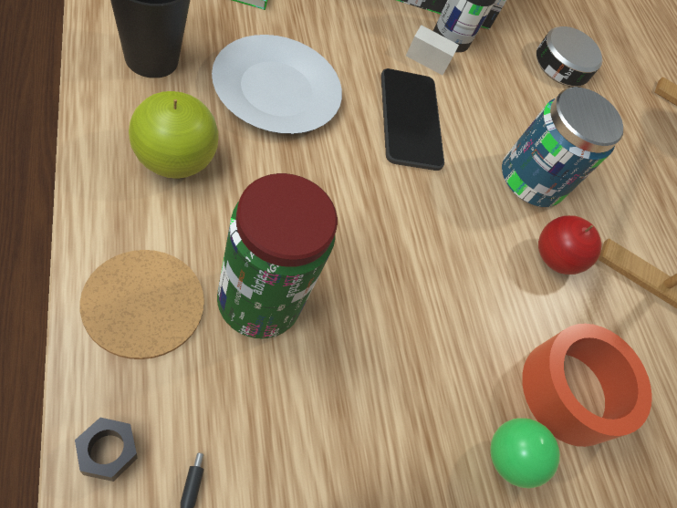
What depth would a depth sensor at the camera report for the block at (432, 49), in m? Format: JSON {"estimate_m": 0.723}
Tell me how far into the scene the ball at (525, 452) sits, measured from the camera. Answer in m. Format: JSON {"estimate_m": 0.472}
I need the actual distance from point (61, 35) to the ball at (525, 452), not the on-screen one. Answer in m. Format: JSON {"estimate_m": 1.568}
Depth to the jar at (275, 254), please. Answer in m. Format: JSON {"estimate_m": 0.389}
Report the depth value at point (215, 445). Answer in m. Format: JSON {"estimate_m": 0.466}
